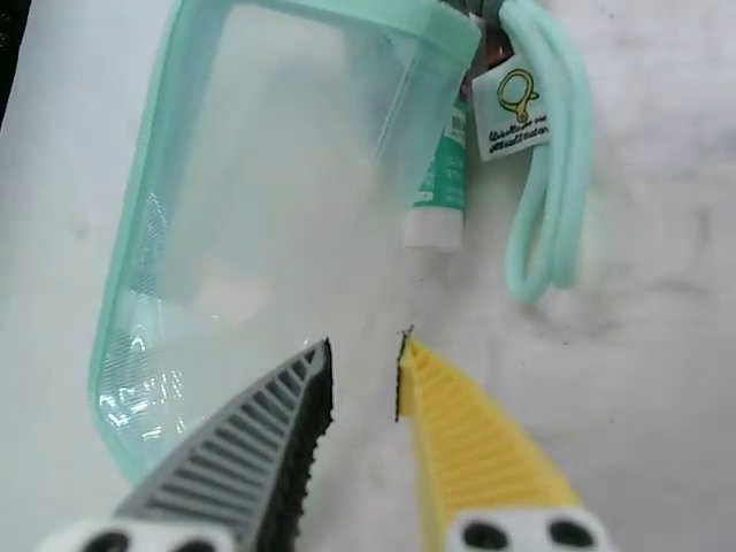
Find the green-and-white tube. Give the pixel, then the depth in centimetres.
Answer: 441,190, 17 centimeters
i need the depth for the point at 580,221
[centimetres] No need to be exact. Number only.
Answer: 14
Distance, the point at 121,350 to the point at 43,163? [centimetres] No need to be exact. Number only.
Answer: 17
